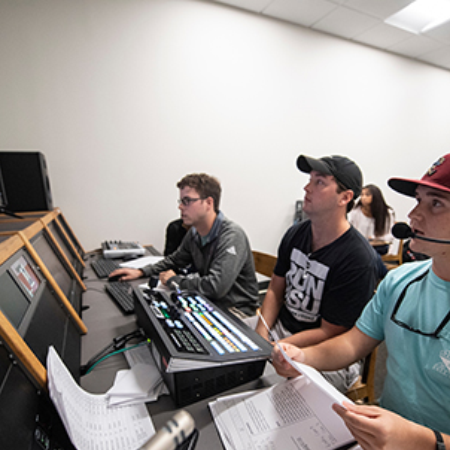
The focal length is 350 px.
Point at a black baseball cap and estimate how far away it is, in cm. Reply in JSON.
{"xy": [334, 170], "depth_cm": 109.3}
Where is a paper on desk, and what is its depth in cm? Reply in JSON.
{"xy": [279, 428], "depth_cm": 58.8}
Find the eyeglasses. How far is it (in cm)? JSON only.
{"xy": [444, 319], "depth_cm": 65.7}
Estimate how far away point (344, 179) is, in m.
1.083
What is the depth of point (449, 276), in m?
0.683
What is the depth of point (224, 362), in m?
0.636
